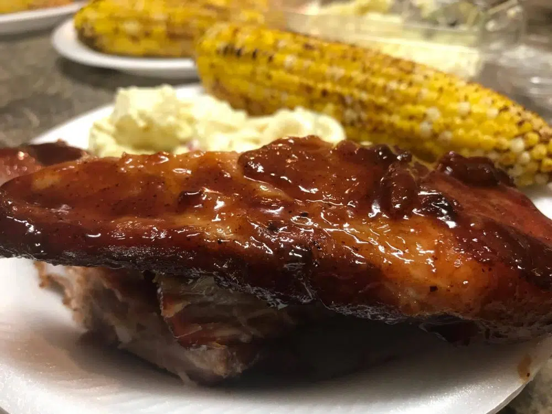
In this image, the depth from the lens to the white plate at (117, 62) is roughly six hundred five millimetres.
